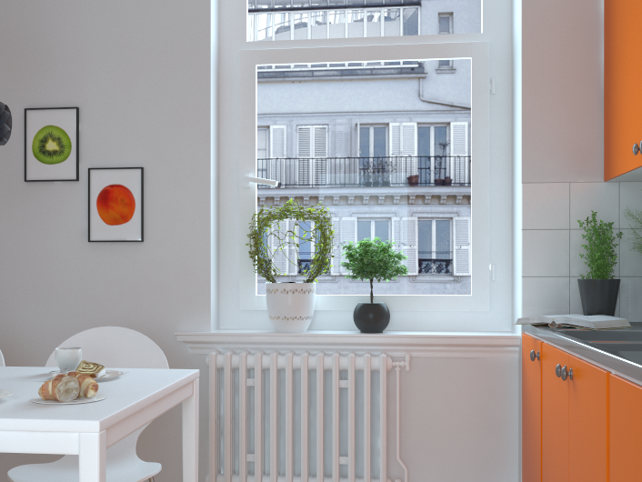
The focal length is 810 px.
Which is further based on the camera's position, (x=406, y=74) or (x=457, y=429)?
(x=406, y=74)

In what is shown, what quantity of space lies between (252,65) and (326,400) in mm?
1508

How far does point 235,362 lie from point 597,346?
1605 millimetres

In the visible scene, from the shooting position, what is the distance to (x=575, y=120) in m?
3.25

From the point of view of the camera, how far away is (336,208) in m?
3.57

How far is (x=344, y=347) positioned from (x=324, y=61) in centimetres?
126

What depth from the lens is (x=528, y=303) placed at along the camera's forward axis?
10.6ft

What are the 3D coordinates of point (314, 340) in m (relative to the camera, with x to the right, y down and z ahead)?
(-0.03, 0.41, 3.33)

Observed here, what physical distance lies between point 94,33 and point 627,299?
8.17ft

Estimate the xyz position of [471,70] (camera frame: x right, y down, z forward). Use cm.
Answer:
(65, -73, 353)

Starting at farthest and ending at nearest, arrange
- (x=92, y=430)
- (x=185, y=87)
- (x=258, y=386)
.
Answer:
(x=185, y=87) → (x=258, y=386) → (x=92, y=430)

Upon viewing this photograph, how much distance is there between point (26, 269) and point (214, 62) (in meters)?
1.23

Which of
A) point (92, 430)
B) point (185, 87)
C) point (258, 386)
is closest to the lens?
point (92, 430)

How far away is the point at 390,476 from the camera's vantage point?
3.34 m

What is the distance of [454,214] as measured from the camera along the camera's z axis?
11.6 feet

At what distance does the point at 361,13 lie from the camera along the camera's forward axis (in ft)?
11.9

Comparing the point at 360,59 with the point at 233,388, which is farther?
the point at 360,59

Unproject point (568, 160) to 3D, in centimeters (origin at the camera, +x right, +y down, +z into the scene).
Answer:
(98, -32, 325)

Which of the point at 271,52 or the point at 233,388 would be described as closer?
the point at 233,388

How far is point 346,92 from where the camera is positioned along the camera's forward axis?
3.59 meters

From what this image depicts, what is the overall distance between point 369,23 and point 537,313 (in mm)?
1461

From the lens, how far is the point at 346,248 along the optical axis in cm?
342

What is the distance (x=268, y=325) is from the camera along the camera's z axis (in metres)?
3.59
